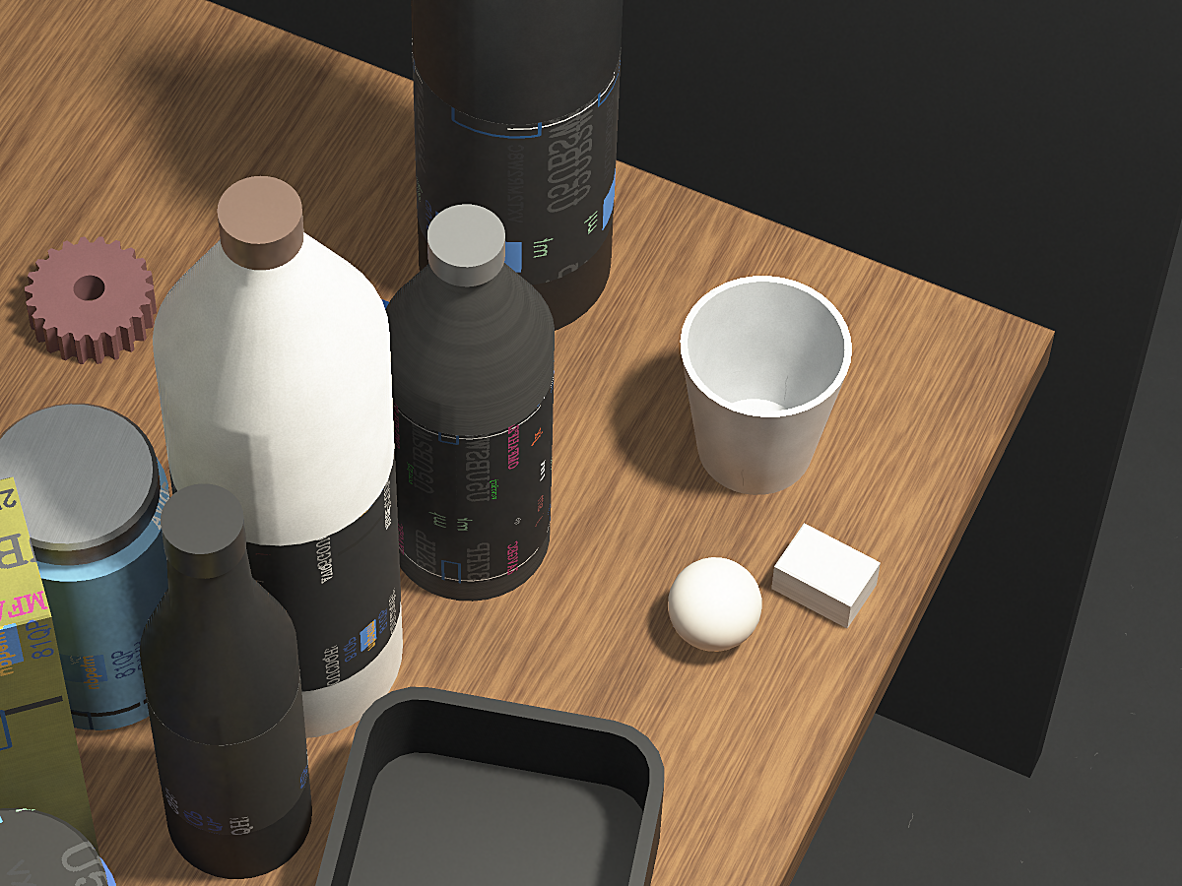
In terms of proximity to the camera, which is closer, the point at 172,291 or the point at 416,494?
the point at 172,291

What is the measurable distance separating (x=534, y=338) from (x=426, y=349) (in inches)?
1.72

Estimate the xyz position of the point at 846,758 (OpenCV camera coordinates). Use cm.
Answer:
(10.8, 13.3, 154.8)

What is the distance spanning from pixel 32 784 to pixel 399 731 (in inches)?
6.63

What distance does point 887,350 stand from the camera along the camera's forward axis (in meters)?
1.648

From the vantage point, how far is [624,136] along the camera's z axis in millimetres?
2027

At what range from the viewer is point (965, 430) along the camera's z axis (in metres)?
1.625

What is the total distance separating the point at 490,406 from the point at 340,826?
7.00 inches

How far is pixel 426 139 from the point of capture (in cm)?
156.1

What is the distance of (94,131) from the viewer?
170.6 centimetres

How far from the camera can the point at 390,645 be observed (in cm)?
152.0

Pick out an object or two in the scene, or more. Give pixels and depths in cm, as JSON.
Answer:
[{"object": "bottle", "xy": [471, 413], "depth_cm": 145.0}, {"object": "cup", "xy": [764, 370], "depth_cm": 161.3}]

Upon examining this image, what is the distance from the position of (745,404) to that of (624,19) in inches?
15.14

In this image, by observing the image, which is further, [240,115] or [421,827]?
[240,115]

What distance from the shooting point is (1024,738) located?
2345 millimetres

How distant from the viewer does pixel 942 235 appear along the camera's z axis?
1970 mm

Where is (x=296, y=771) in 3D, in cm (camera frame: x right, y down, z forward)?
(-11.7, 13.0, 145.4)

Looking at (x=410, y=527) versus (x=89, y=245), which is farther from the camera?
(x=89, y=245)
